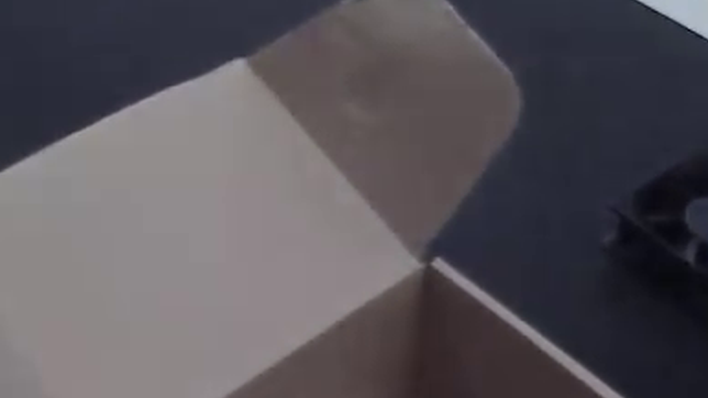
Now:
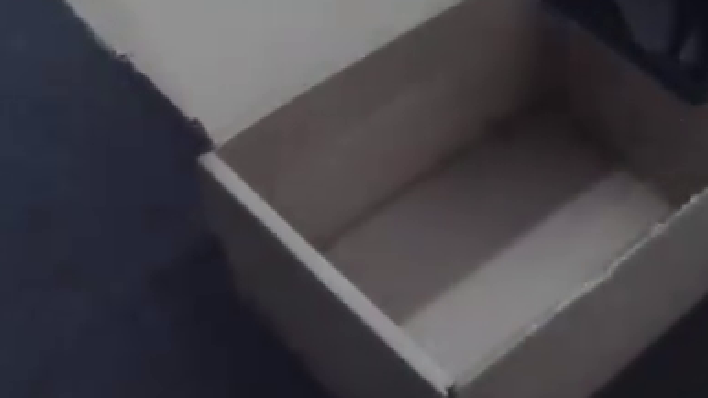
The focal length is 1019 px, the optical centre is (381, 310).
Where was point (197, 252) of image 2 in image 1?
out of view
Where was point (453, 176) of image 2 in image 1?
out of view
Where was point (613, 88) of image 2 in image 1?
[487, 393]
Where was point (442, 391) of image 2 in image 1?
out of view
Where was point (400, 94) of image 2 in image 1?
out of view
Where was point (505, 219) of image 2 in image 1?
out of view
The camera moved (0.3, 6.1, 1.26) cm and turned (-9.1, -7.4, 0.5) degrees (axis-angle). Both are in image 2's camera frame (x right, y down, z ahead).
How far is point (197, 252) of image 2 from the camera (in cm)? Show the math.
Same point in image 1: out of view, so can't triangulate
Estimated depth: about 42.9 cm
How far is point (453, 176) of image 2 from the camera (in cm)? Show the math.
Same point in image 1: out of view, so can't triangulate
Estimated depth: about 44.3 cm
